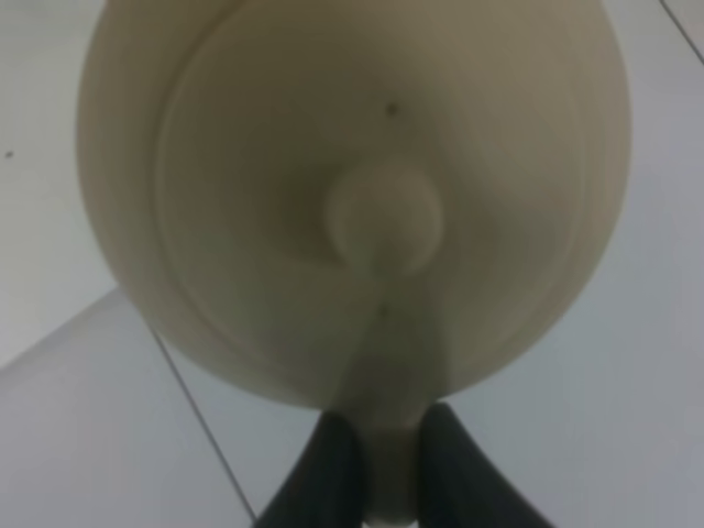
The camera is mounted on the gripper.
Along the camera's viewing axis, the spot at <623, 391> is 42 cm out.
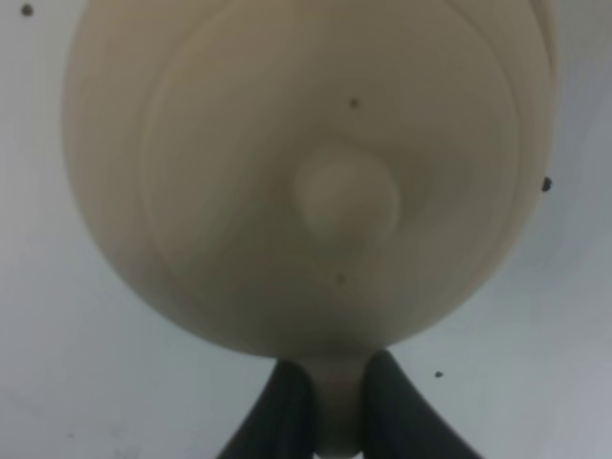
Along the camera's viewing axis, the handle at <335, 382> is 11 cm out.
